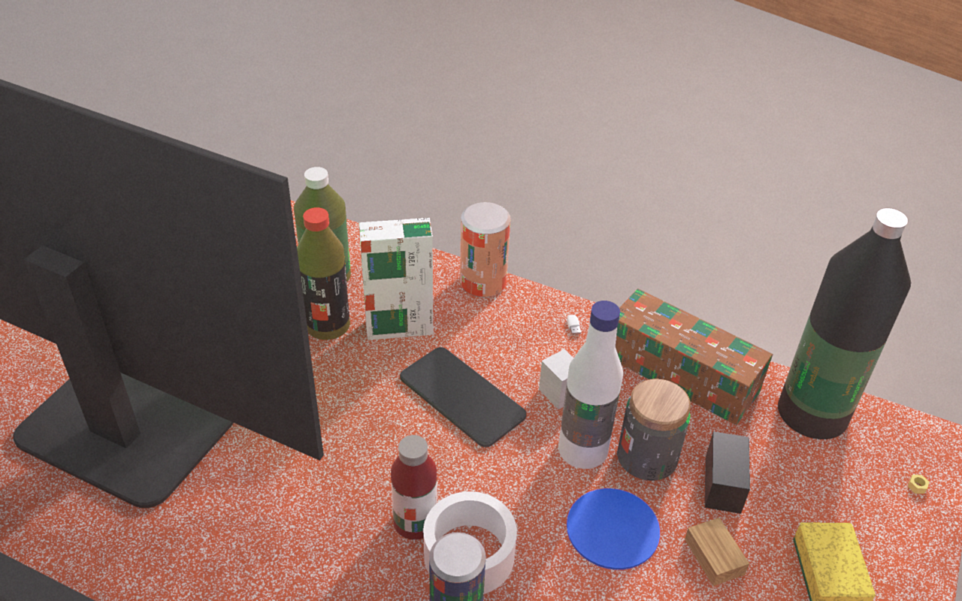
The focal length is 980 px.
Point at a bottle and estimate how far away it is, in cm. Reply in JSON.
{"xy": [412, 487], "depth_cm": 101.2}
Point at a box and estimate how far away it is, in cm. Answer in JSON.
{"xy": [691, 355], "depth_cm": 119.2}
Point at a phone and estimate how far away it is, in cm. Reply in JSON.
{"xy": [463, 397], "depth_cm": 121.8}
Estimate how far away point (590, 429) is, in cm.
110.3
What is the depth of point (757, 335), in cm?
220.4
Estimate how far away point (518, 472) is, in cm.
114.7
